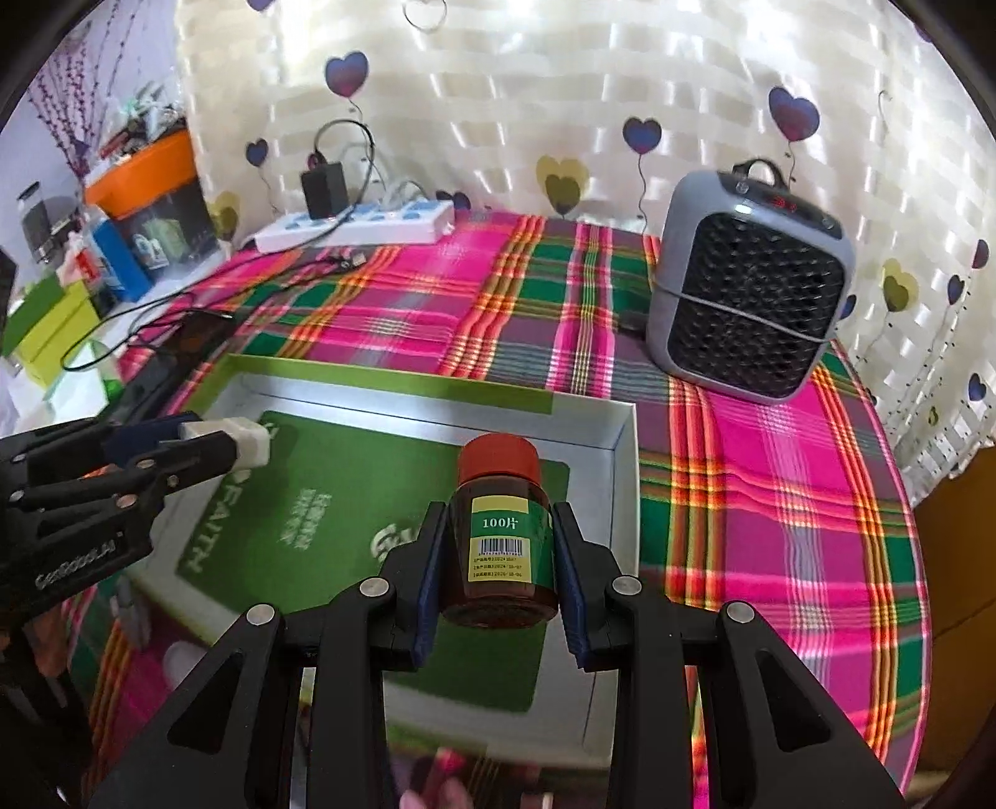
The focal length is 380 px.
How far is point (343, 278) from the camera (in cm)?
31.6
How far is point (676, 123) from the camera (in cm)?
27.5
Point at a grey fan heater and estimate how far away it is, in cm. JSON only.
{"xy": [752, 279], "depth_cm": 15.5}
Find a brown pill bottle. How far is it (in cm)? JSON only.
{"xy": [499, 554], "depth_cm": 8.8}
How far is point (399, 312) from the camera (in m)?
0.27
